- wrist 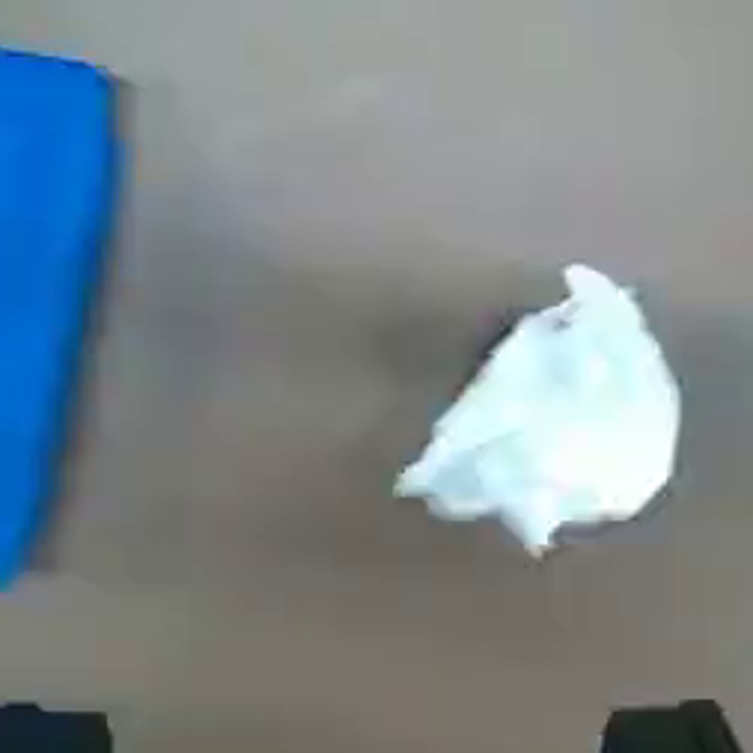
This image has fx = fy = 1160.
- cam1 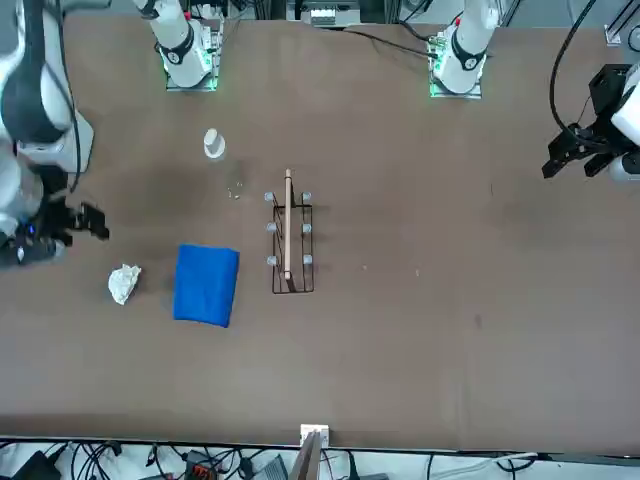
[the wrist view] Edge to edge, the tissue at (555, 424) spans 74 millimeters.
